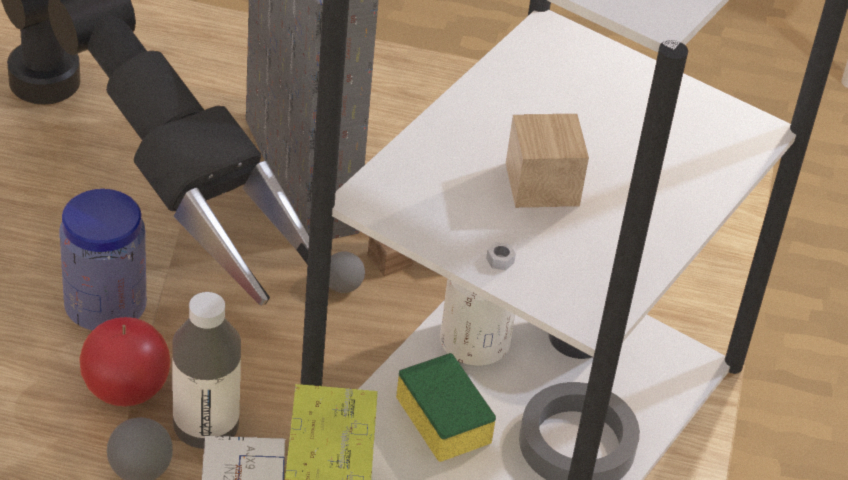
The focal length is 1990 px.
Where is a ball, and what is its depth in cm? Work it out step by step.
Location: (346, 272)
Endpoints: (345, 292), (348, 252)
Size in the image = √((348 - 345)² + (292 - 252)²) = 40 px
Physical size ≈ 3.9 cm
Distance from the camera = focal length × physical size / size in the image = 1990 × 3.9 / 40 = 194.0 cm
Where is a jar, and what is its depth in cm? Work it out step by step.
Location: (103, 257)
Endpoints: (99, 189), (107, 320)
Size in the image = √((107 - 99)² + (320 - 189)²) = 131 px
Physical size ≈ 12.3 cm
Distance from the camera = focal length × physical size / size in the image = 1990 × 12.3 / 131 = 186.8 cm
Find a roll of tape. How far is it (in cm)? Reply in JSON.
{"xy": [572, 402], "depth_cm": 181.3}
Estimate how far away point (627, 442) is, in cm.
177.0
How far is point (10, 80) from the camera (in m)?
2.070
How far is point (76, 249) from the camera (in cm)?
178.5
